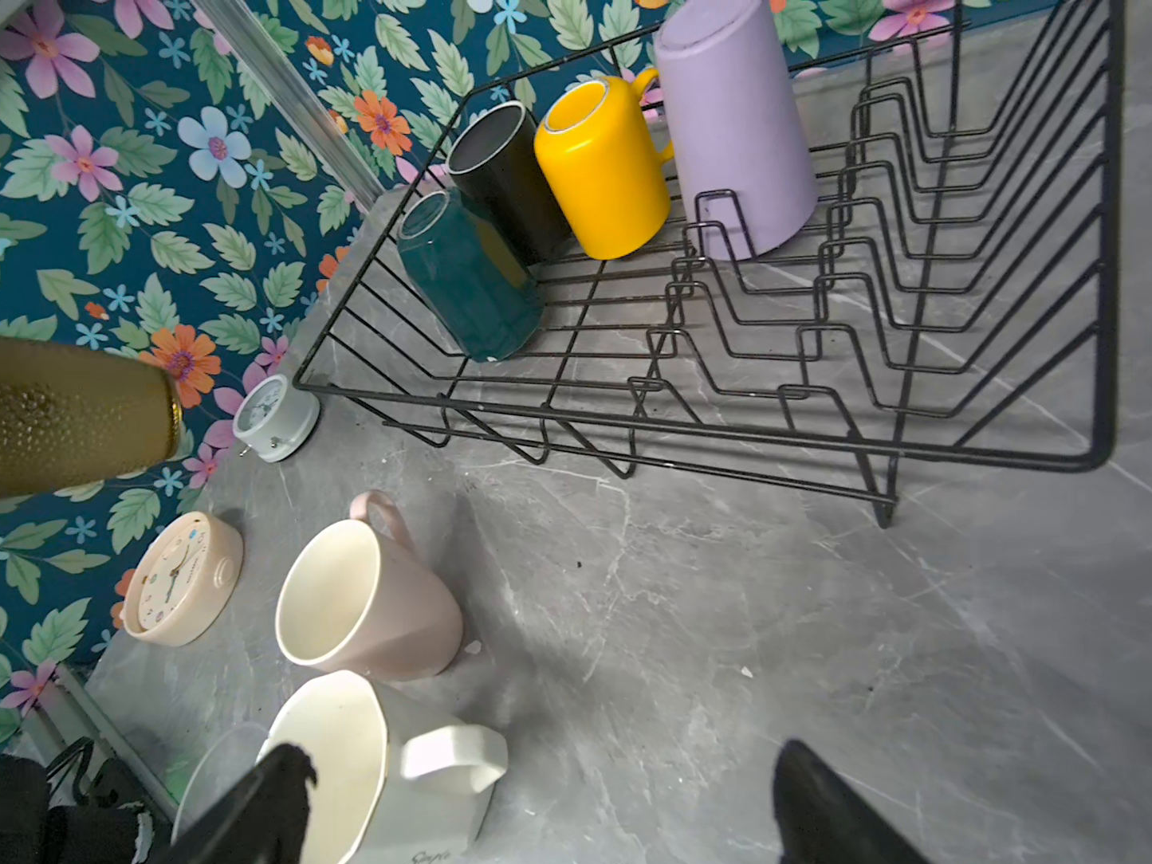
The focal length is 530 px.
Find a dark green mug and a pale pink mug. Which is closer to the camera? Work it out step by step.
Dark green mug: pixel (463, 267), depth ≈ 39.2 cm
Pale pink mug: pixel (367, 615), depth ≈ 28.7 cm
Compare the depths: 28.7 < 39.2
Answer: pale pink mug
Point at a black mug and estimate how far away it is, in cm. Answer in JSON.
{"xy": [495, 170], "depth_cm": 42.6}
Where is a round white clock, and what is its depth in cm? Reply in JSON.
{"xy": [192, 559], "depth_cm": 54.2}
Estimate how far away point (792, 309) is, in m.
0.37
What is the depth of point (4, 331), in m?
0.57
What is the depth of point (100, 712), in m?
0.54
